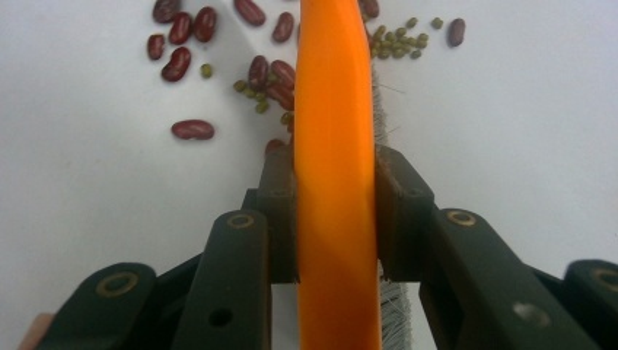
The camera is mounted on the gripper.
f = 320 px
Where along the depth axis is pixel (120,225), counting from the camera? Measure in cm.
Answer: 11.8 cm
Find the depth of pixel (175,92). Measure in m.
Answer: 0.129 m
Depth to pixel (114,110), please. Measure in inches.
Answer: 4.8 in
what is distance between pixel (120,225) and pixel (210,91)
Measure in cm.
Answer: 6.3 cm
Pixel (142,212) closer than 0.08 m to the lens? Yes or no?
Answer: No
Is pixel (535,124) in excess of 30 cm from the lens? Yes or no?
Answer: No
